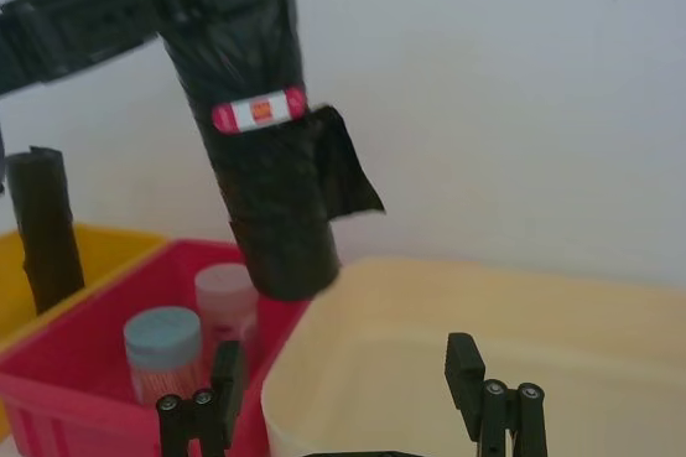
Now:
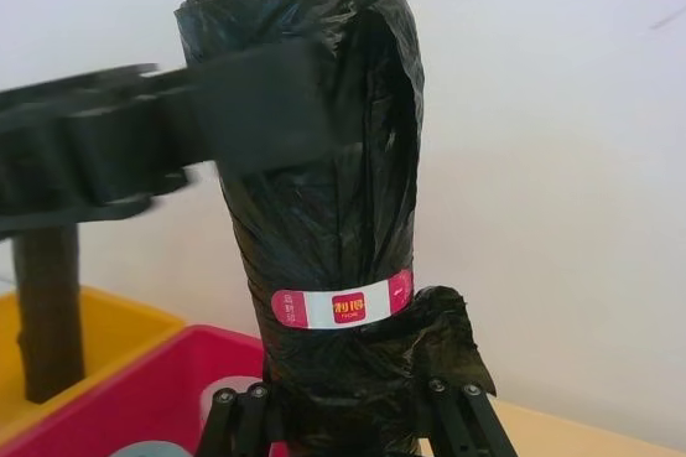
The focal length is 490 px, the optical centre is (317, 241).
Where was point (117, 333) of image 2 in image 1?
[107, 258]
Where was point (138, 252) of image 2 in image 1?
[111, 189]
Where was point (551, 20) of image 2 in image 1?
out of view
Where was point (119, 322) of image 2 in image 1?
[107, 248]
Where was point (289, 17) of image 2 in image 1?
out of view
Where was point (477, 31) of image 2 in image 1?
out of view
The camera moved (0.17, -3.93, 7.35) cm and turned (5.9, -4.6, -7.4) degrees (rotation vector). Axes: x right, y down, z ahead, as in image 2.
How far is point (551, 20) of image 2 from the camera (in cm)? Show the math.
In image 1: out of view, so can't triangulate
Depth by eye ≈ 29.0 cm
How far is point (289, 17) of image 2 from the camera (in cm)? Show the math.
In image 1: out of view, so can't triangulate
Depth by eye ≈ 8.5 cm
